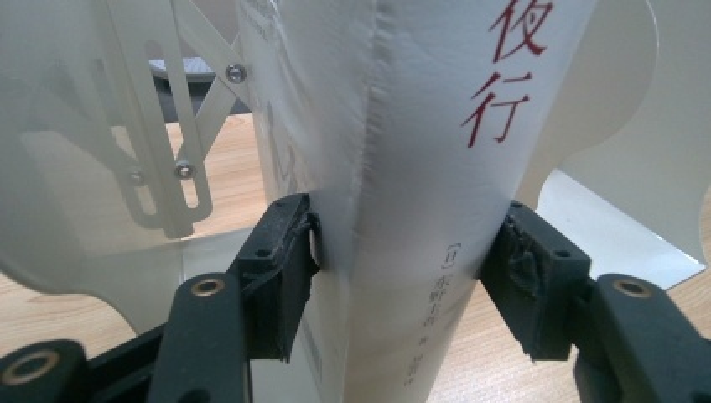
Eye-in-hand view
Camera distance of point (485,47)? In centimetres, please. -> 5.2 cm or so.
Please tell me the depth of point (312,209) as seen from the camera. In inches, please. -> Roughly 3.7 in.
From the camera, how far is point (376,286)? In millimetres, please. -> Roughly 78 mm from the viewpoint.
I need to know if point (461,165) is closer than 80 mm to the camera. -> Yes
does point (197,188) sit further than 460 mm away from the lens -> No
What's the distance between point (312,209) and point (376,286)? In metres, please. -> Approximately 0.027 m.
